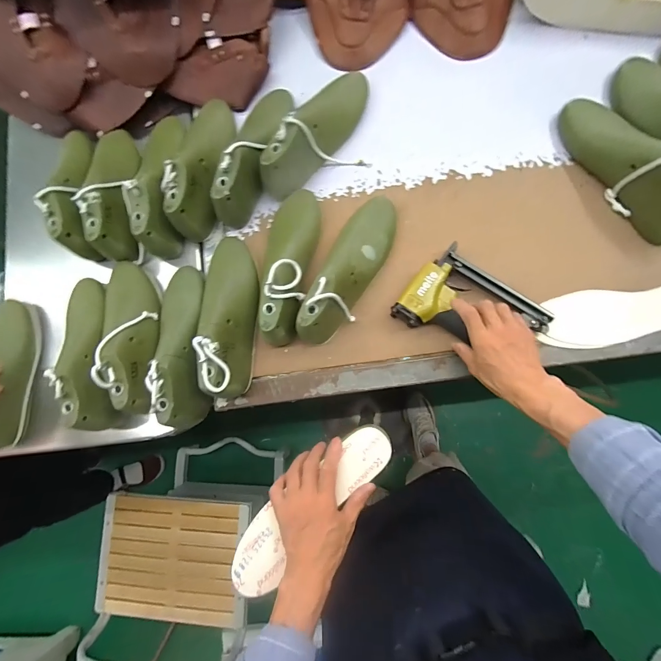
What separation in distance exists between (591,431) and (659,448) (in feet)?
0.155

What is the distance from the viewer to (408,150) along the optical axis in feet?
1.857

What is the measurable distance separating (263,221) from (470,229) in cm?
35.0

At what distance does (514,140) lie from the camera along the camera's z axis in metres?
0.552

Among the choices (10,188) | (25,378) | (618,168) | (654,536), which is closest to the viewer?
(654,536)

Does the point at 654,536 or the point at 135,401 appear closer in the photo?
the point at 654,536

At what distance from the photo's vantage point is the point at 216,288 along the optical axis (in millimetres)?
533

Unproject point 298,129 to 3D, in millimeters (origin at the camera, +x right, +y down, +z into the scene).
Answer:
(-49, -303, 504)

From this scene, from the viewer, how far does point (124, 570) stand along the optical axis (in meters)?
0.851

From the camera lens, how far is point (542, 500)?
1.120m

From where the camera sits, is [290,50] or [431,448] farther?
[431,448]

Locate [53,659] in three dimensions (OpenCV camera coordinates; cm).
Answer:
(-91.4, 108.6, 110.0)

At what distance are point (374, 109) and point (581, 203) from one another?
1.213 ft

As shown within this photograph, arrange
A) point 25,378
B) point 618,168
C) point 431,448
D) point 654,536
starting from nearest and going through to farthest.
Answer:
point 654,536 → point 618,168 → point 25,378 → point 431,448

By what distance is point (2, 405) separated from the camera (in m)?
0.554

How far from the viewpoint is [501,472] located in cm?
115.6

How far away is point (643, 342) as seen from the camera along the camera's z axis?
0.478 metres

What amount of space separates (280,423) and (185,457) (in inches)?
22.23

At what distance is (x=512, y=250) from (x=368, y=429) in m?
0.371

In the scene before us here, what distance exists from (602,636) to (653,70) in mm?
1449

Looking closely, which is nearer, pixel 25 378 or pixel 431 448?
pixel 25 378

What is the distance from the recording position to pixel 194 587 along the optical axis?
0.811 meters

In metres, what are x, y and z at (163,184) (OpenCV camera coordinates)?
(-0.254, -0.221, 0.508)
